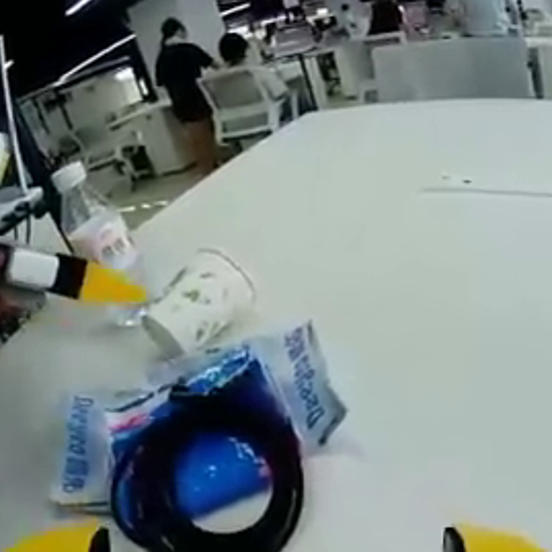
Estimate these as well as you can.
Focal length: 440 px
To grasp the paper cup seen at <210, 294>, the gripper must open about 57 mm.
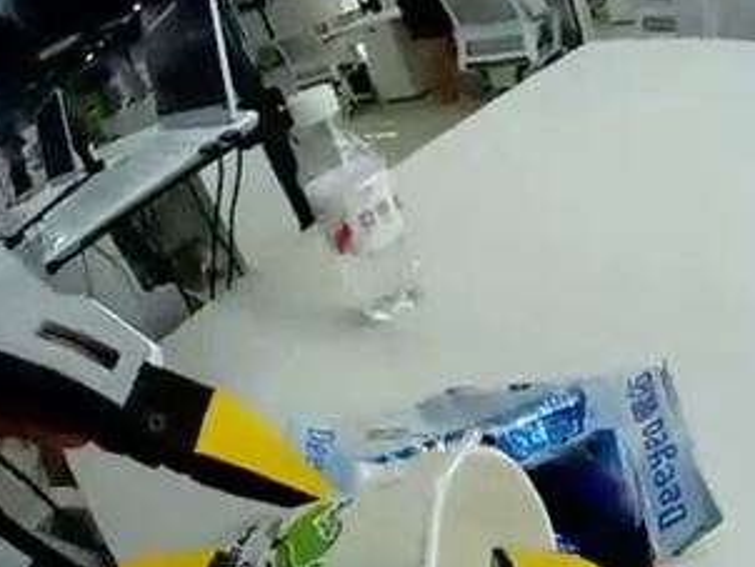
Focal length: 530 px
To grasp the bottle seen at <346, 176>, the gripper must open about 56 mm.
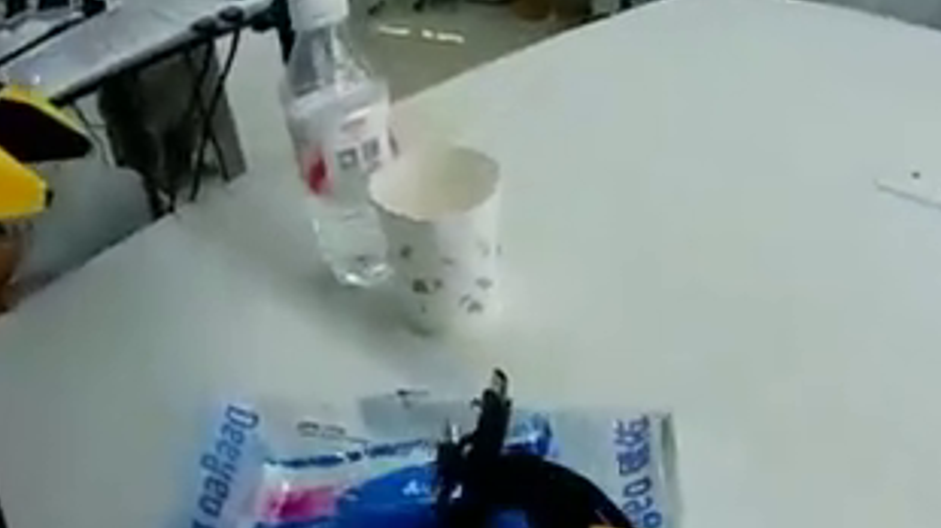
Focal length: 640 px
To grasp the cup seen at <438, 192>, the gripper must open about 52 mm.
